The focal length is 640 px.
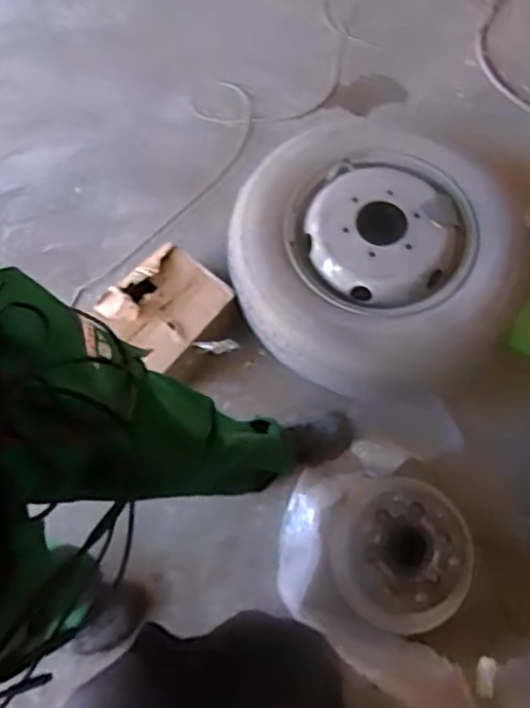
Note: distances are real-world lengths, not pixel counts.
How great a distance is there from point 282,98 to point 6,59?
2.494ft

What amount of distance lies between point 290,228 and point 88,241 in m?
0.511

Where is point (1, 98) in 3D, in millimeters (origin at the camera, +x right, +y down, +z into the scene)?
(-680, -674, 1627)

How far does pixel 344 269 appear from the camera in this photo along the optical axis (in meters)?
1.237

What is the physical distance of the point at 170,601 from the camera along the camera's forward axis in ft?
4.220

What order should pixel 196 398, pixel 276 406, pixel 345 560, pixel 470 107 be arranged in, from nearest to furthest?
pixel 196 398 < pixel 345 560 < pixel 276 406 < pixel 470 107

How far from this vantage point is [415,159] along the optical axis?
4.316 feet

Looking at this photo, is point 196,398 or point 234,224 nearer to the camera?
point 196,398

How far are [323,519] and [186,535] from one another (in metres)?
0.264

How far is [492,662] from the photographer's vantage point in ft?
3.853

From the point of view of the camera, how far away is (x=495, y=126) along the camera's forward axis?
1543mm

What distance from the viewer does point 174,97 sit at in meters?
1.623

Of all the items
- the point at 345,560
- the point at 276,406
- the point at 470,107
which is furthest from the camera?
the point at 470,107

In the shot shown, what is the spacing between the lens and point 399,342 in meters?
1.240

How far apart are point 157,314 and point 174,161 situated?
476 millimetres

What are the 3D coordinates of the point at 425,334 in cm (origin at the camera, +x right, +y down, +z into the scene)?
(31.7, -5.1, 123.6)

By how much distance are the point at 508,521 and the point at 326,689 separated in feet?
1.630

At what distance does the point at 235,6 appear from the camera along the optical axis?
1691mm

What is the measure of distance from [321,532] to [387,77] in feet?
3.803

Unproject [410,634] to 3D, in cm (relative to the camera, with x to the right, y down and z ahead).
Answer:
(25.8, 46.8, 118.3)

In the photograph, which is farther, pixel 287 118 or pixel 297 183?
pixel 287 118

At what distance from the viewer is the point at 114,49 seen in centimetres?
168.8

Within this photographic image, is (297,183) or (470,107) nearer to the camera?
(297,183)
